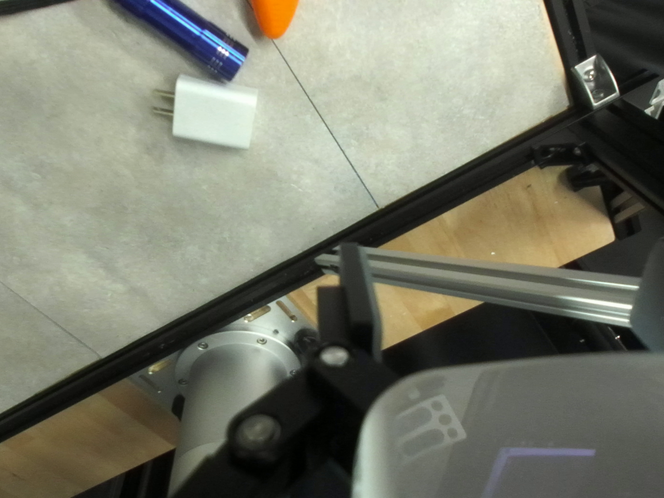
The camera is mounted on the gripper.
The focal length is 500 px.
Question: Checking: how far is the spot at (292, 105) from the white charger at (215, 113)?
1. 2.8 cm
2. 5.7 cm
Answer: 2. 5.7 cm

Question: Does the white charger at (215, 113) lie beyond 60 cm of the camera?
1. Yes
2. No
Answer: 2. No

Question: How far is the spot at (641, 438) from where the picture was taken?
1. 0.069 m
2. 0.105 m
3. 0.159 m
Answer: 1. 0.069 m

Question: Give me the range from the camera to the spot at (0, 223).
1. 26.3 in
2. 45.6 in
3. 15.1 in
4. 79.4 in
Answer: 3. 15.1 in

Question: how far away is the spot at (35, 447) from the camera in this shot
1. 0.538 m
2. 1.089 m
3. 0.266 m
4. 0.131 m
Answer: 1. 0.538 m

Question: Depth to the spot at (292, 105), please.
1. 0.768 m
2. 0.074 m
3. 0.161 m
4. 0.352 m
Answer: 4. 0.352 m

